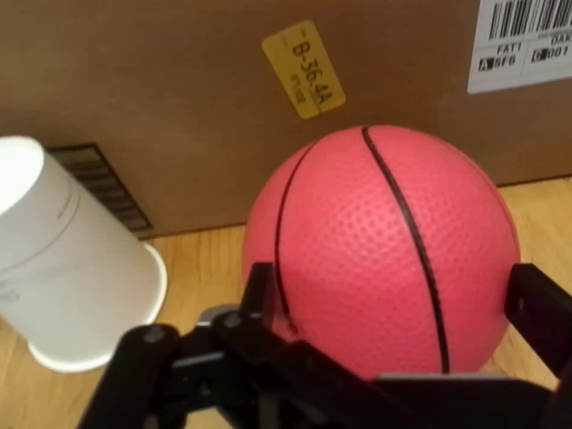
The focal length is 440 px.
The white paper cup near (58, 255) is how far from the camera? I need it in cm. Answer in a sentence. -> In this image, the depth of the white paper cup near (58, 255) is roughly 21.0 centimetres.
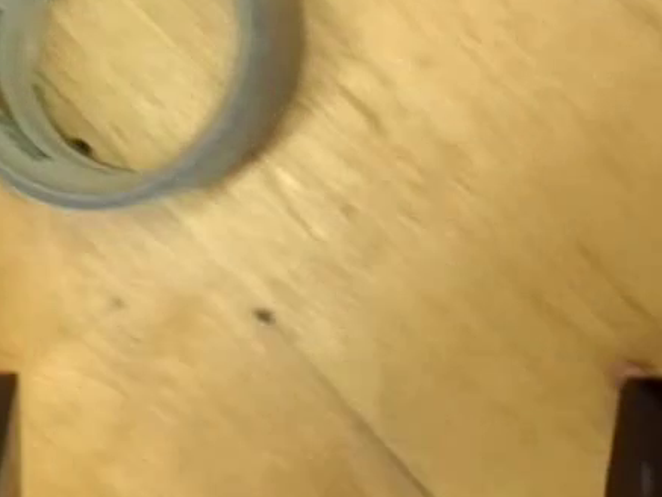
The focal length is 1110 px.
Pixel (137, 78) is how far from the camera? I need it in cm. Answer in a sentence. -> In this image, the depth of pixel (137, 78) is roughly 33.2 centimetres.
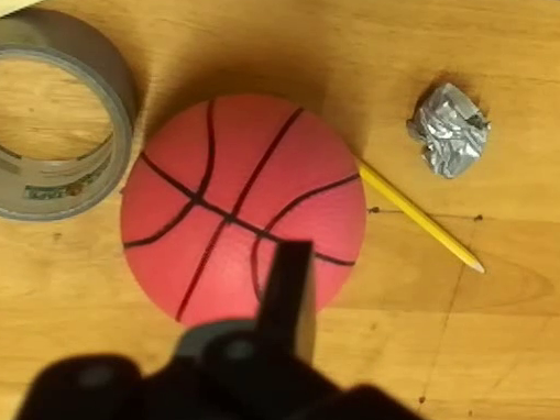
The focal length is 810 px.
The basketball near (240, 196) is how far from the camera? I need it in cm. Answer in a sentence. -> In this image, the depth of the basketball near (240, 196) is roughly 35.7 centimetres.
